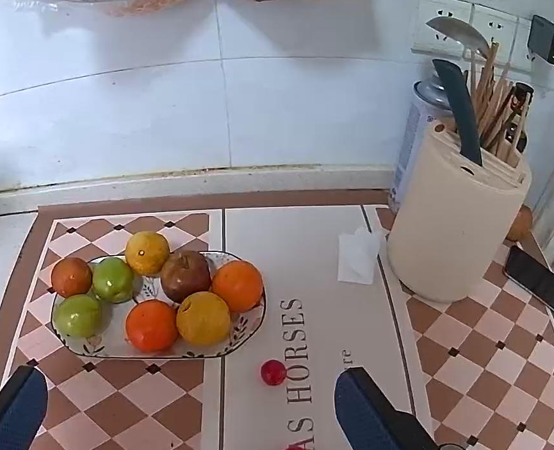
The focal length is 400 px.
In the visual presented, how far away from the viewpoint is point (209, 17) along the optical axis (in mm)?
444

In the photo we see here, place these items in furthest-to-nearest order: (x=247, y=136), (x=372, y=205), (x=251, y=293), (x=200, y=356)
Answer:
(x=372, y=205)
(x=247, y=136)
(x=251, y=293)
(x=200, y=356)

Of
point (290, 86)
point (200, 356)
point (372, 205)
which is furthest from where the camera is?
point (372, 205)

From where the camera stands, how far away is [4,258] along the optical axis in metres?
0.530

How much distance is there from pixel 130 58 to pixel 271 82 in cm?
19.4

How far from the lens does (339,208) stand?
2.091ft

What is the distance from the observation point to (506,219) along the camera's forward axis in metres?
0.413

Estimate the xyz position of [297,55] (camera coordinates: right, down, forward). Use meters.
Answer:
(0.036, -0.227, 0.499)

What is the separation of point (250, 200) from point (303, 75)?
0.719ft

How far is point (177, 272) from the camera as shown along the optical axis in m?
0.456

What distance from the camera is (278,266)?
54.8cm

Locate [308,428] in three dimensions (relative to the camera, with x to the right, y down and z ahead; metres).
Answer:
(0.043, 0.219, 0.393)

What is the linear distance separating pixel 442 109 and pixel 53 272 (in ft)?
1.802

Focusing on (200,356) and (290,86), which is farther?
(290,86)

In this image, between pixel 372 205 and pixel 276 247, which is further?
pixel 372 205

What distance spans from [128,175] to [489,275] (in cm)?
60.0

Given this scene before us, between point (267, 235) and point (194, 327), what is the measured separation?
216mm

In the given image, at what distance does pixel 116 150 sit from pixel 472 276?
547mm

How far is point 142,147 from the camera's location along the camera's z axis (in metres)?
0.573

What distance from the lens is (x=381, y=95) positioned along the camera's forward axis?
556 mm

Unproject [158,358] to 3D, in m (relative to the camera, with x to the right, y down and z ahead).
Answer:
(-0.130, 0.150, 0.410)

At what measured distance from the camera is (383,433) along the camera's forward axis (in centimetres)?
8.3

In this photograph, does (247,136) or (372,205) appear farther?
(372,205)
